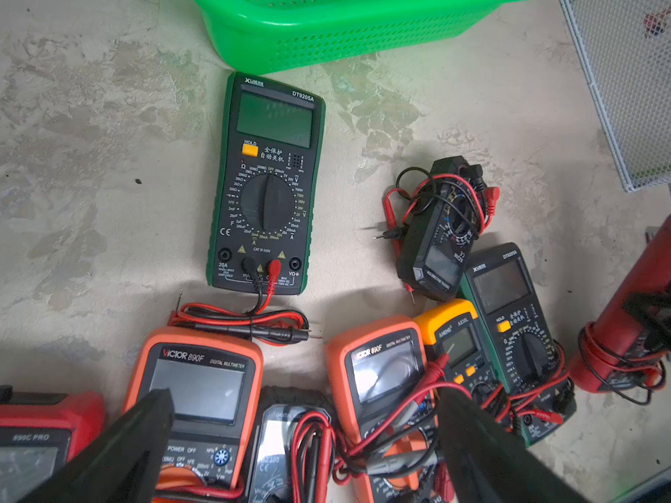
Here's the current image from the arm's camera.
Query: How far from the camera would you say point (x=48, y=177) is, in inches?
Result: 7.1
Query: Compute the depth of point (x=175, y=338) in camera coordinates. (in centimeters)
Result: 17.0
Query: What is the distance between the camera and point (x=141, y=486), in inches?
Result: 3.0
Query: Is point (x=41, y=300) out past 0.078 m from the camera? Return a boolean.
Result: true
